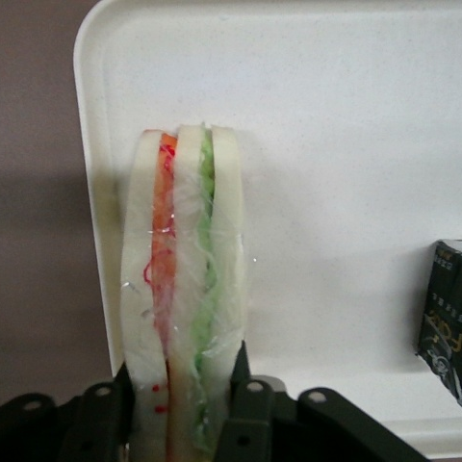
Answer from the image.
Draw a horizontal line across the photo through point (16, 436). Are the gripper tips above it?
Yep
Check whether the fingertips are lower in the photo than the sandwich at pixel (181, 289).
Yep
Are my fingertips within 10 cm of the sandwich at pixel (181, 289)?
Yep
